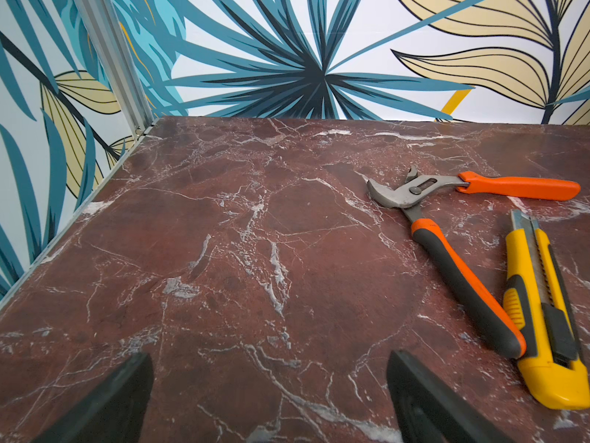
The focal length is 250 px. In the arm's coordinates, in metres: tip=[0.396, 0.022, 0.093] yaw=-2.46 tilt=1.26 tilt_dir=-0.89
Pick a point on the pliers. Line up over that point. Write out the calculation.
Pliers: at (410, 192)
Spot straight below the gripper: (269, 410)
Error right in the image ≈ 0.146 m
Error up in the image ≈ 0.167 m
Image right, in the arm's axes = (cos(yaw), sin(yaw)) = (cos(-2.46), sin(-2.46)) = (-0.777, -0.630)
Image up, in the arm's axes = (-sin(yaw), cos(yaw)) = (0.630, -0.777)
Move = error right * image right + error up * image up = 0.146 * (-0.777, -0.630) + 0.167 * (0.630, -0.777) = (-0.008, -0.222) m
Goal = tip + move = (0.396, 0.022) + (-0.008, -0.222) = (0.388, -0.200) m
Length of the move = sqrt((-0.008)^2 + (-0.222)^2) = 0.222 m
Already lined up (within 0.02 m)? 0.222 >= 0.02, so no
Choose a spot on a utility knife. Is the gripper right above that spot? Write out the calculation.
Utility knife: at (543, 325)
Spot straight below the gripper: (269, 410)
Error right in the image ≈ 0.180 m
Error up in the image ≈ 0.037 m
Image right, in the arm's axes = (cos(yaw), sin(yaw)) = (cos(-2.46), sin(-2.46)) = (-0.777, -0.630)
Image up, in the arm's axes = (-sin(yaw), cos(yaw)) = (0.630, -0.777)
Move = error right * image right + error up * image up = 0.180 * (-0.777, -0.630) + 0.037 * (0.630, -0.777) = (-0.117, -0.142) m
Goal = tip + move = (0.396, 0.022) + (-0.117, -0.142) = (0.279, -0.120) m
Length of the move = sqrt((-0.117)^2 + (-0.142)^2) = 0.184 m
Lined up (within 0.02 m)? 0.184 >= 0.02, so no
